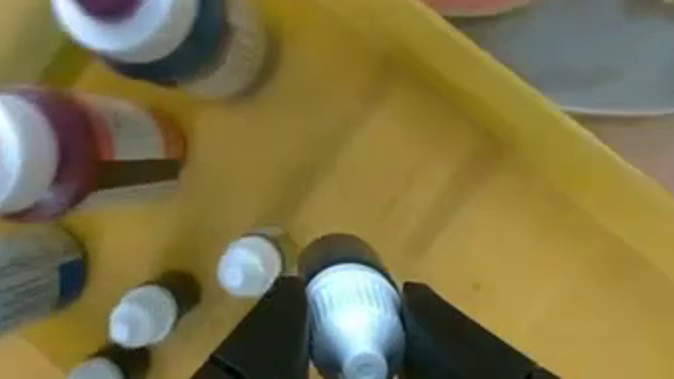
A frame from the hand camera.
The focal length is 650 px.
Checking: how far is the yellow tray @ (505, 220) from my camera right now?
A) 0.520m
B) 0.142m
C) 0.218m
D) 0.337m
Answer: C
Can you tell me whether point (98, 142) or point (471, 102) is closer to the camera?
A) point (471, 102)
B) point (98, 142)
Answer: B
Which of these two is further from the camera: point (377, 352), point (146, 120)?
A) point (146, 120)
B) point (377, 352)
Answer: A
How far is point (196, 296) from where the picture was taken?
A) 0.365m
B) 0.228m
Answer: B
Is point (72, 222) nearer the camera than point (12, 196) is?
A) Yes
B) No
Answer: B
What's the straight distance from point (146, 120) over to the yellow tray @ (505, 220)?
A) 0.056m
B) 0.121m
Answer: B
